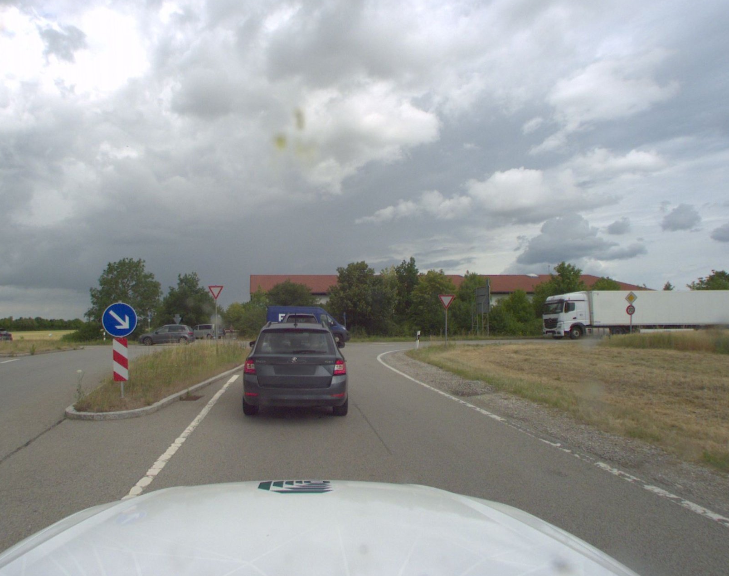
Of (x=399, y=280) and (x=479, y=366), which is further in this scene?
(x=399, y=280)

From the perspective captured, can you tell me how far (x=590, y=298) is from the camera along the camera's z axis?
39892 millimetres

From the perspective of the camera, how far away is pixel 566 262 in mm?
54042

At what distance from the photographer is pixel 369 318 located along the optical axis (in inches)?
1859

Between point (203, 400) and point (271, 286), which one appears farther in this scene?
point (271, 286)

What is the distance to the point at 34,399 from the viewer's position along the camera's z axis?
7.50m

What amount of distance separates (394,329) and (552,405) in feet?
140

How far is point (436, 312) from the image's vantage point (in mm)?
48383

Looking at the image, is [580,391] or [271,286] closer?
[580,391]

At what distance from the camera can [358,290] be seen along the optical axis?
1812 inches

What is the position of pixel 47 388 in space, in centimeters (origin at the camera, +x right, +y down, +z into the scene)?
(-711, 222, 870)

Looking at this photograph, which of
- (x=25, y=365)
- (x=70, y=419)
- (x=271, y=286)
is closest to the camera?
(x=70, y=419)

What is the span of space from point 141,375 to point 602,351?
66.1ft

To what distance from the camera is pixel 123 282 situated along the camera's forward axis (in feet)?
136

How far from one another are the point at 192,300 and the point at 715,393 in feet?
183

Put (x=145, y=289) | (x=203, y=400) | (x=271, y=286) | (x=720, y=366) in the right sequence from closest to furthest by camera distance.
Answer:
1. (x=203, y=400)
2. (x=720, y=366)
3. (x=145, y=289)
4. (x=271, y=286)

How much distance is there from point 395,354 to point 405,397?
36.3 feet

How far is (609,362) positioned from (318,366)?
562 inches

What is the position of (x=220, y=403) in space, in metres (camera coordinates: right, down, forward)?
(-2.60, 2.04, 7.48)

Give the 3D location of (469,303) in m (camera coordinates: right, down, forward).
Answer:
(11.40, 1.77, 52.83)

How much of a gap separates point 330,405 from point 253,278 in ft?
220

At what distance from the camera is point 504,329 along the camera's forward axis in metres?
49.8

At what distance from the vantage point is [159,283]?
145 feet
